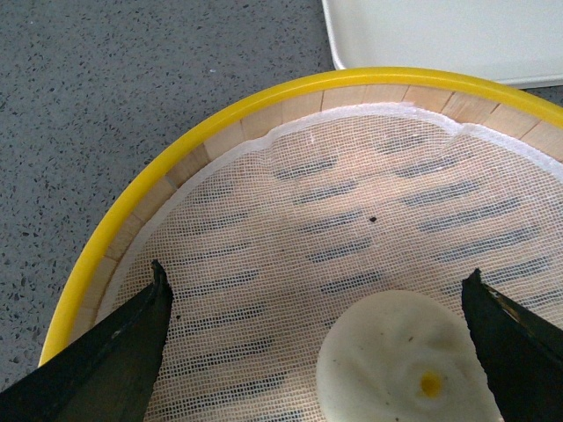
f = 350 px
In the tool frame, the bun at pixel (400, 360) is offset from the fingertips by 0.03 m right, 0.02 m down and 0.01 m back.
